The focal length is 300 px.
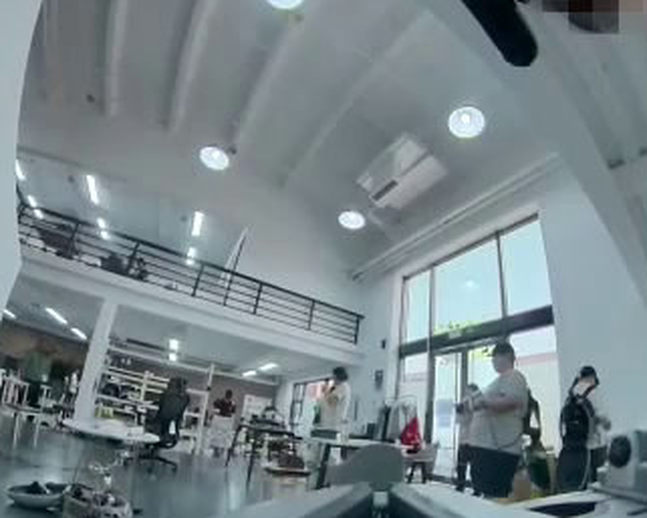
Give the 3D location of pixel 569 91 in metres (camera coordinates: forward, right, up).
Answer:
(1.289, 1.239, 0.990)

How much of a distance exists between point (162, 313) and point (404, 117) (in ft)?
17.121

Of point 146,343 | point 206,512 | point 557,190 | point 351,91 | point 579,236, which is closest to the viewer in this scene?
point 206,512

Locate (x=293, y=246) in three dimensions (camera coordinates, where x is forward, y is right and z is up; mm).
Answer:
(7052, -681, 278)

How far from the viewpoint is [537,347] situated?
3427 millimetres

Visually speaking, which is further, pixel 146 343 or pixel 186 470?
pixel 146 343

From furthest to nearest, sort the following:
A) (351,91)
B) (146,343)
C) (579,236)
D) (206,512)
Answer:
1. (146,343)
2. (351,91)
3. (579,236)
4. (206,512)

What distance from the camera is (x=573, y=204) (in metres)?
3.426

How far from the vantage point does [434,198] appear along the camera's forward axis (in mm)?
5999

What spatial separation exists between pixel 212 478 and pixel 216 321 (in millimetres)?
2862

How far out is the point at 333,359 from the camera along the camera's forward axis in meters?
6.191

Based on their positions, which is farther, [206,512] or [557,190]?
[557,190]

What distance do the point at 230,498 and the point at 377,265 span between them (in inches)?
213.63

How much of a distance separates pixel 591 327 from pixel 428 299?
3.392 metres

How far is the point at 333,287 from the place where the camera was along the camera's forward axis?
7.162 m

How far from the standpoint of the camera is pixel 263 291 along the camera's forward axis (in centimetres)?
641.5

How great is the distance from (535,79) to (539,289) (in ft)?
11.560

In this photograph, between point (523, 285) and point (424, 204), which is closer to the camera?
point (523, 285)

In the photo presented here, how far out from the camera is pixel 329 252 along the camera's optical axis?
7.419 metres

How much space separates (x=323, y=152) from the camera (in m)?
5.993

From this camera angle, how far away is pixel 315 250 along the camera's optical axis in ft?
23.874

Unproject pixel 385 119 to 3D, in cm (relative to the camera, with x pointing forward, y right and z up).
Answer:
(511.6, 98.6, 239.9)

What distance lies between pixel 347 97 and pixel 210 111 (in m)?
2.721
